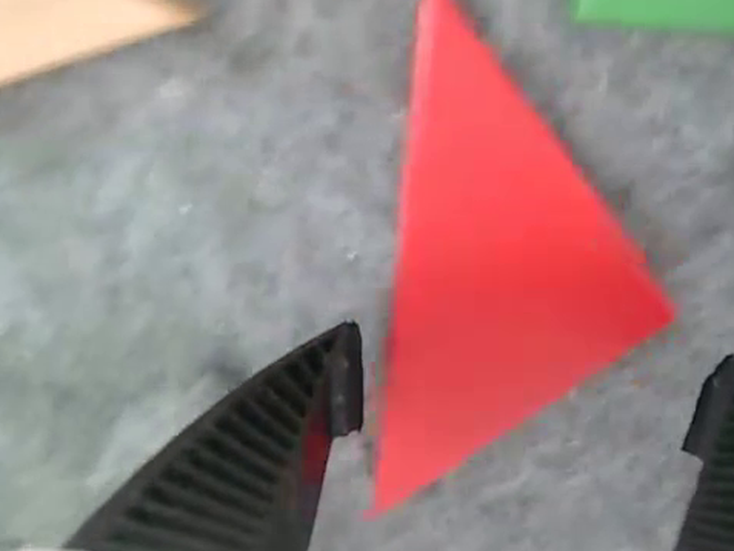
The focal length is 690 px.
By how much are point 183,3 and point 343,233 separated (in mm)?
46

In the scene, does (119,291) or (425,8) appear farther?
(119,291)

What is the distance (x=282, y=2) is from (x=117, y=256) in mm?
55

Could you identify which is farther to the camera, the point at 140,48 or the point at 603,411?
the point at 603,411

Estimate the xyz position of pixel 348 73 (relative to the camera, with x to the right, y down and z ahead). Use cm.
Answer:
(-0.3, -3.4, 11.5)

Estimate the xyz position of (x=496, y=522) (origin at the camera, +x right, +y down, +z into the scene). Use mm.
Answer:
(29, 54, 155)

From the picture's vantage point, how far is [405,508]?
0.505 ft

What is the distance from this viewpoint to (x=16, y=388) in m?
0.143

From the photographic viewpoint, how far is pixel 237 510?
0.089m

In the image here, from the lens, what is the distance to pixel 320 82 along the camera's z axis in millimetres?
116

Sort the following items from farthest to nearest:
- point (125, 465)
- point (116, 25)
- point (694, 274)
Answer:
point (125, 465) → point (694, 274) → point (116, 25)

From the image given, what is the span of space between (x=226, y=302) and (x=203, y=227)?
0.61 inches

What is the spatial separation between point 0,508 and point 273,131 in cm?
10.3

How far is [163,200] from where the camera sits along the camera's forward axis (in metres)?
0.126

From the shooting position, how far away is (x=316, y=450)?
0.112 meters

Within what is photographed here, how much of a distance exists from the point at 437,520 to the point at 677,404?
0.057m

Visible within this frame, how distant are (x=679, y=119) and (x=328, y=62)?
61mm

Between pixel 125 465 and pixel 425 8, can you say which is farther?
pixel 125 465

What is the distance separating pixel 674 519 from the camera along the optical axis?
0.503ft

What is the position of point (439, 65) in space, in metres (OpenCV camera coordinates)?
(0.012, -0.034, 0.109)

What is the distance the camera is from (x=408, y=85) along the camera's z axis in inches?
4.56

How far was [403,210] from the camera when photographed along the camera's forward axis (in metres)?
0.121

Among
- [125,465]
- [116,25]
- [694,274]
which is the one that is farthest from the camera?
[125,465]
